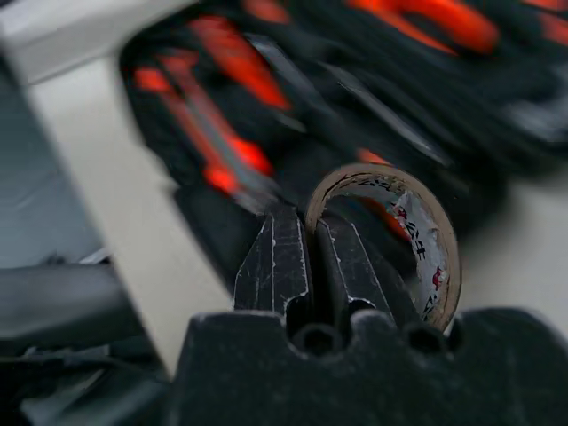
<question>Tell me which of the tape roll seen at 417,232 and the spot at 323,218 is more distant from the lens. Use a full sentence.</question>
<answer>Of the tape roll seen at 417,232 and the spot at 323,218, the one farther from the camera is the tape roll seen at 417,232.</answer>
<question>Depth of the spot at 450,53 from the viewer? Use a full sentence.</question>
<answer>The distance between the lens and the spot at 450,53 is 20.5 cm.</answer>
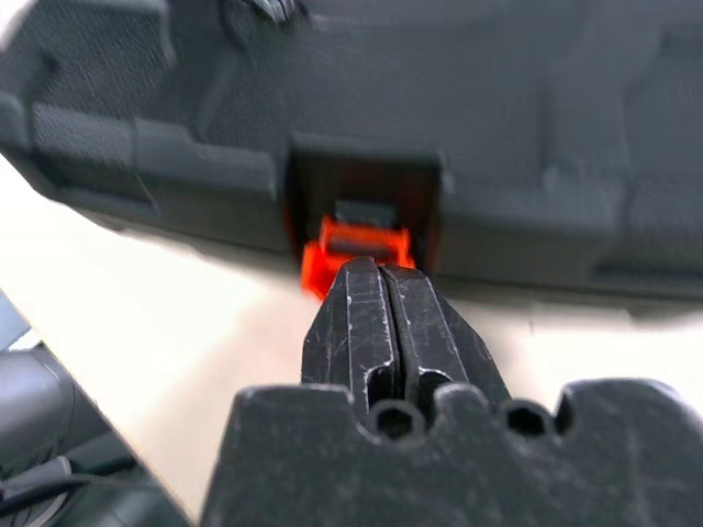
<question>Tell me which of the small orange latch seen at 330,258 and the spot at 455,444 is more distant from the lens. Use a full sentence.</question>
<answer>Of the small orange latch seen at 330,258 and the spot at 455,444, the one farther from the camera is the small orange latch seen at 330,258.</answer>
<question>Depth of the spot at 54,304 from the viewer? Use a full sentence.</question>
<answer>The distance between the lens and the spot at 54,304 is 15.6 cm.</answer>
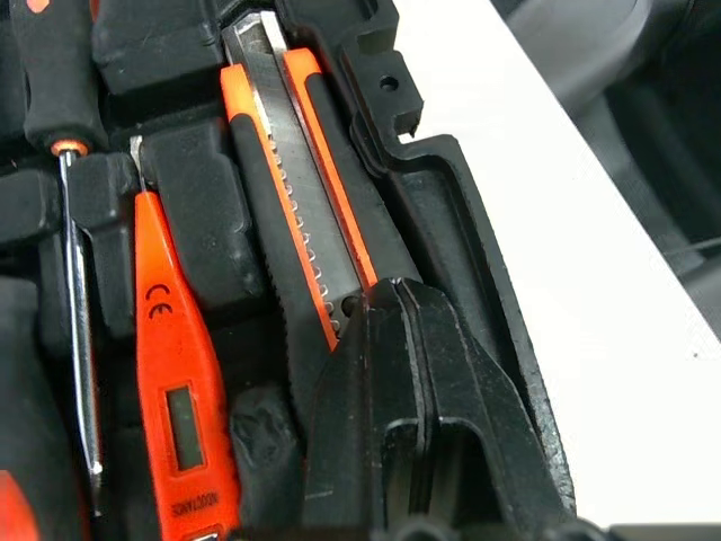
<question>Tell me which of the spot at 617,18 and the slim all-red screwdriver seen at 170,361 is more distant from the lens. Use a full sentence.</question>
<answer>Of the spot at 617,18 and the slim all-red screwdriver seen at 170,361, the one farther from the camera is the spot at 617,18.</answer>
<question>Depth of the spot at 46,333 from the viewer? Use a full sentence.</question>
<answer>The distance between the lens and the spot at 46,333 is 9.8 cm.</answer>
